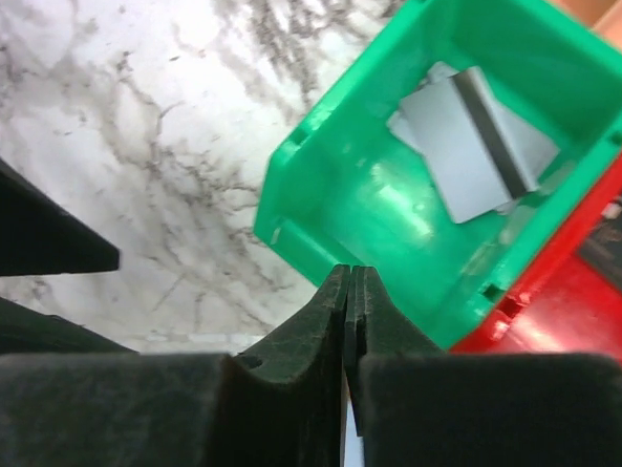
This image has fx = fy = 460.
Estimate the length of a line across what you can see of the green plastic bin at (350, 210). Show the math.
Actual span ≈ 11.9 cm
Edges: (349, 68), (551, 234)
Span in pixels = sqrt((551 - 349)^2 + (234 - 68)^2) = 261 px
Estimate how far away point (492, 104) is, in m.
0.278
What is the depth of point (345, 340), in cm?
8.9
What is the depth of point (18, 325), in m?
0.137
